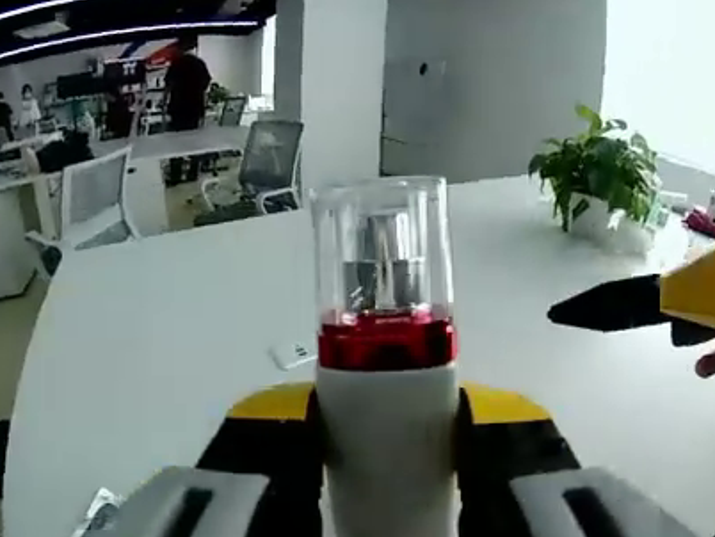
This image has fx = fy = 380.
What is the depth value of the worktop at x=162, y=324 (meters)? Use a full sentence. From the lens, the worktop at x=162, y=324 is about 0.59 metres away.
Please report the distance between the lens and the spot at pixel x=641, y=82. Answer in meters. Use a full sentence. In this image, the depth of the spot at pixel x=641, y=82 is roughly 1.64 metres.
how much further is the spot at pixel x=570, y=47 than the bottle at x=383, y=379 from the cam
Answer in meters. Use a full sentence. From the viewpoint, the spot at pixel x=570, y=47 is farther than the bottle at x=383, y=379 by approximately 1.85 metres.
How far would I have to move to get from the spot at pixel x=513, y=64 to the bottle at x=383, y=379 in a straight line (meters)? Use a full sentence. The vector from the spot at pixel x=513, y=64 to the bottle at x=383, y=379 has a length of 3.00 metres.
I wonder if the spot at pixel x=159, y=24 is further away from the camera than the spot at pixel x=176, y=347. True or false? True
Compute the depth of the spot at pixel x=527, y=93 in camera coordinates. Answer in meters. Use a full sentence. The spot at pixel x=527, y=93 sits 2.36 metres from the camera.
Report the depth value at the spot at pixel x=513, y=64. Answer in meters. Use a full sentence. In this image, the depth of the spot at pixel x=513, y=64 is roughly 2.37 metres.
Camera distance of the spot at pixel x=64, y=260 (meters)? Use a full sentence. The image puts the spot at pixel x=64, y=260 at a depth of 0.77 metres.
